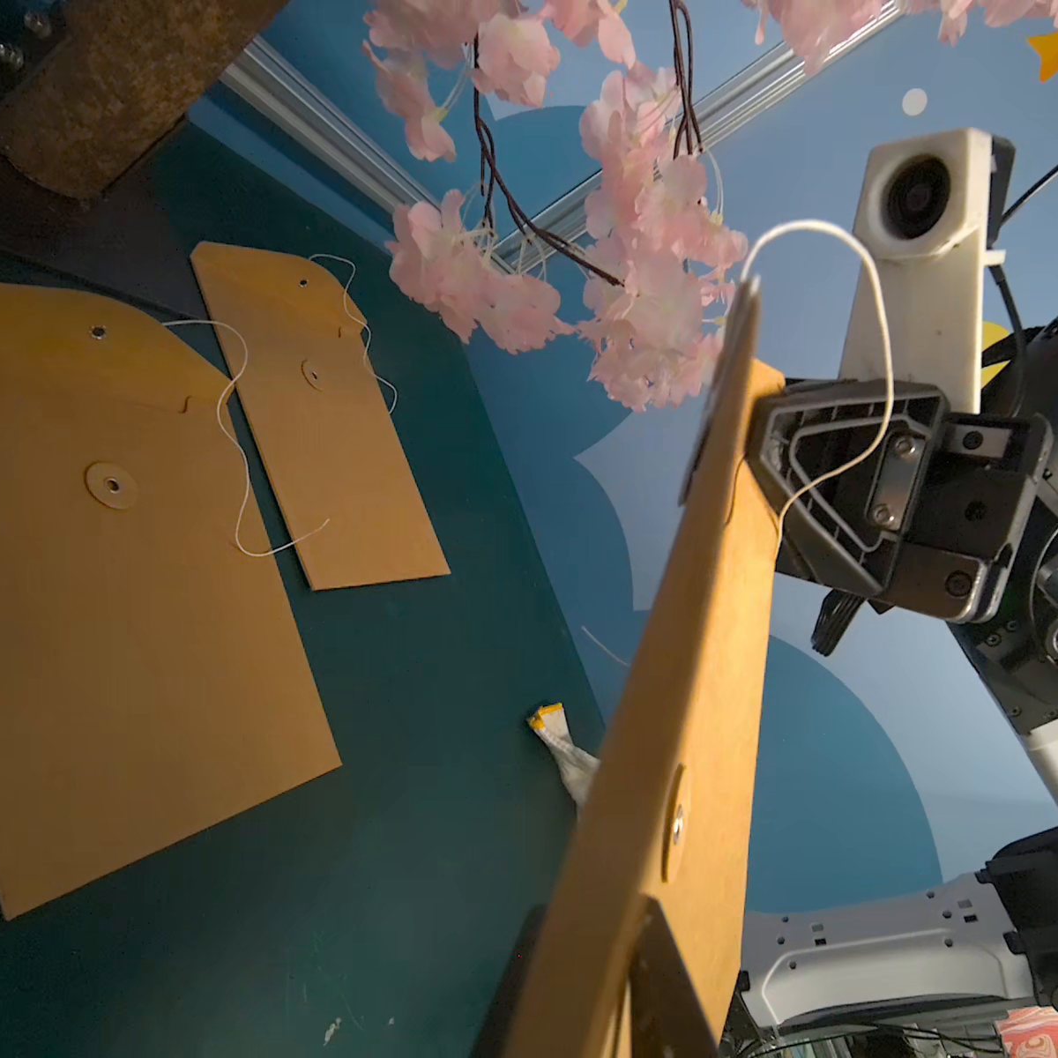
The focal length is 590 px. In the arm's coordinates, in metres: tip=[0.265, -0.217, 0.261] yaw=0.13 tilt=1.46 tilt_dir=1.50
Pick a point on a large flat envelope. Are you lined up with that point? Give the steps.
Large flat envelope: pixel (80, 587)
Going straight down, the gripper lands at: (595, 912)
Error right in the picture ~ -0.049 m
Error up in the picture ~ 0.164 m
Picture right, in the arm's axes = (cos(yaw), sin(yaw)) = (cos(0.13), sin(0.13)) = (0.992, 0.130)
Picture up, in the arm's axes = (-sin(yaw), cos(yaw)) = (-0.130, 0.992)
Move = error right * picture right + error up * picture up = -0.049 * (0.992, 0.130) + 0.164 * (-0.130, 0.992) = (-0.070, 0.156) m
New position = tip + move = (0.265, -0.217) + (-0.070, 0.156) = (0.195, -0.061) m
Length of the move = sqrt((-0.070)**2 + 0.156**2) = 0.171 m
Lined up (within 0.02 m)? 0.171 >= 0.02, so no
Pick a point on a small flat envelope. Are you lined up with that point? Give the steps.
Small flat envelope: pixel (318, 439)
Going straight down, the gripper lands at: (595, 912)
Error right in the picture ~ -0.005 m
Error up in the picture ~ 0.366 m
Picture right, in the arm's axes = (cos(yaw), sin(yaw)) = (cos(0.13), sin(0.13)) = (0.992, 0.130)
Picture up, in the arm's axes = (-sin(yaw), cos(yaw)) = (-0.130, 0.992)
Move = error right * picture right + error up * picture up = -0.005 * (0.992, 0.130) + 0.366 * (-0.130, 0.992) = (-0.053, 0.362) m
New position = tip + move = (0.265, -0.217) + (-0.053, 0.362) = (0.212, 0.145) m
Length of the move = sqrt((-0.053)**2 + 0.362**2) = 0.366 m
Lined up (within 0.02 m)? 0.366 >= 0.02, so no
